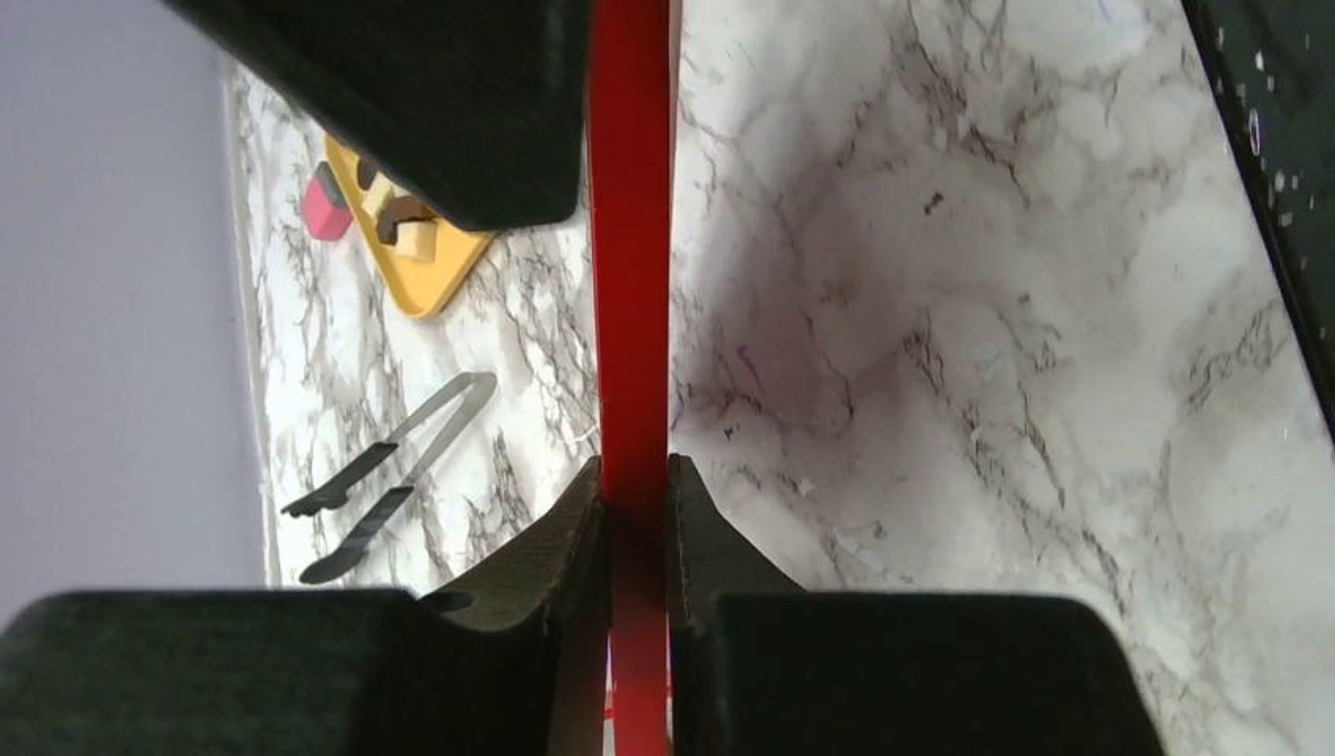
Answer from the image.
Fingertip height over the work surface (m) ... 0.167
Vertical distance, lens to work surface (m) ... 0.284
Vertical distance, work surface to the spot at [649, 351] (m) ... 0.198
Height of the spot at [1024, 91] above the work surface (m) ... 0.000
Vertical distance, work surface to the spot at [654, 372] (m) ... 0.197
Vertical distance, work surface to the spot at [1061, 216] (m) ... 0.000
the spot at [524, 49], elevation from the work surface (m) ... 0.245
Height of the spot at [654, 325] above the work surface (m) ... 0.199
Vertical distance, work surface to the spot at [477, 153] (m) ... 0.245
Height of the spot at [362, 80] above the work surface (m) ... 0.256
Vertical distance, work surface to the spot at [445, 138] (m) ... 0.248
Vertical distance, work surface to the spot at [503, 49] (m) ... 0.246
